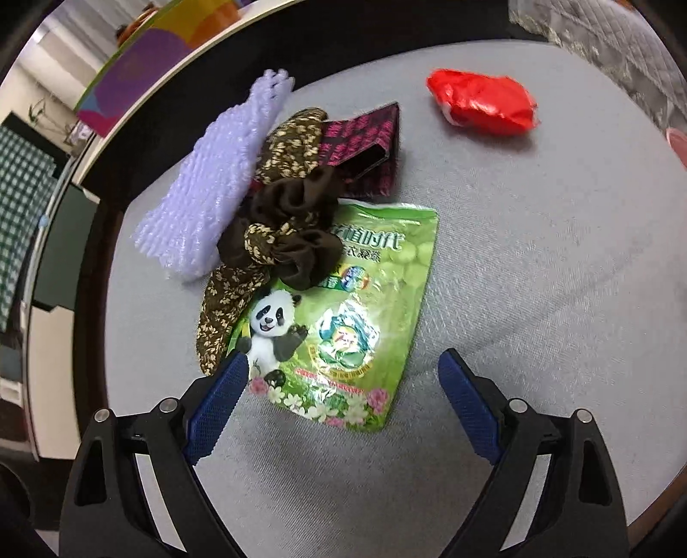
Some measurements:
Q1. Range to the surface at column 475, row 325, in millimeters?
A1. The camera is 112 millimeters from the surface at column 475, row 325.

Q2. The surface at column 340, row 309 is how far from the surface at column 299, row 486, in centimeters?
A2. Somewhere around 10.4 centimeters.

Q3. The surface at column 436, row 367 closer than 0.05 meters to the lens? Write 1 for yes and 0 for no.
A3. 0

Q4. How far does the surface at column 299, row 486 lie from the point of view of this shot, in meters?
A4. The depth is 0.111 meters.

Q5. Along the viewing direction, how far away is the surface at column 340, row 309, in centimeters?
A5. Depth: 12.4 centimeters.

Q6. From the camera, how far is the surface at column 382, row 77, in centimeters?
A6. Estimated at 18.2 centimeters.

